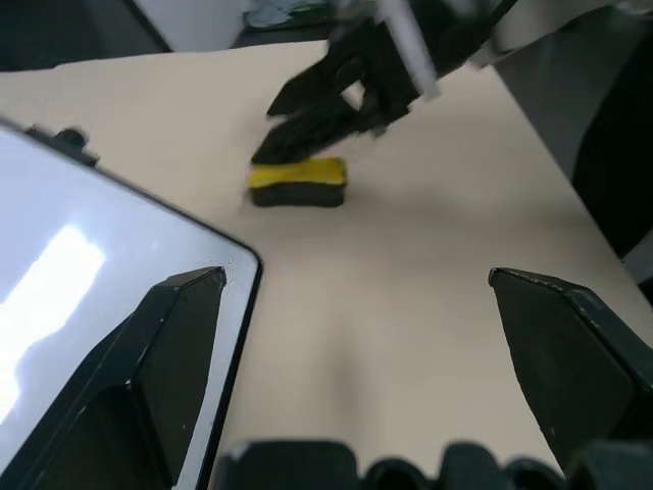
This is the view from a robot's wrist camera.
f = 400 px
- the surface at (128, 351) range from camera: 6.1 cm.
- Distance (the surface at (128, 351), the eraser at pixel (297, 181)): 22.4 cm.
- farthest of the surface at (566, 342) and the eraser at pixel (297, 181): The eraser at pixel (297, 181).
- viewer distance to the surface at (614, 431): 6.1 cm.
